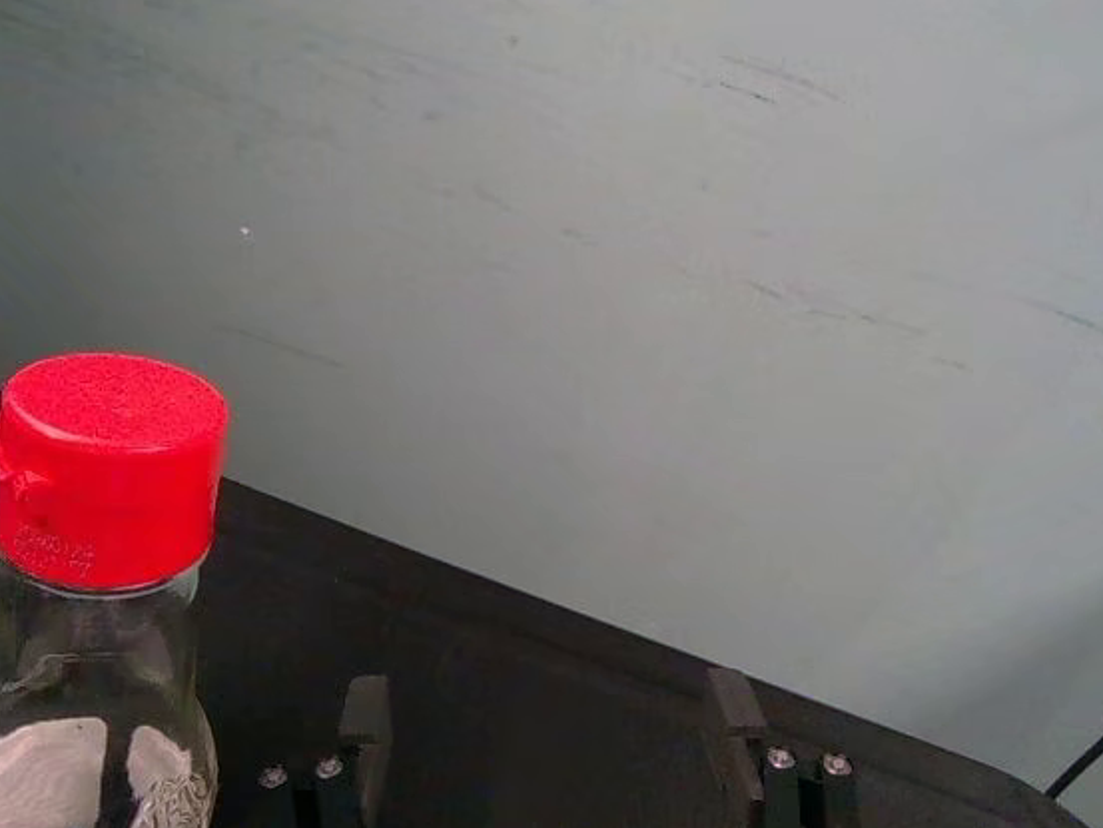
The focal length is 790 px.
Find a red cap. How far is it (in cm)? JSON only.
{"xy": [106, 441], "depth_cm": 9.7}
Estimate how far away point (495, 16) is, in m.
0.576
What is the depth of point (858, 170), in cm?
56.7
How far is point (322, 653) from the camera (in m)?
0.316
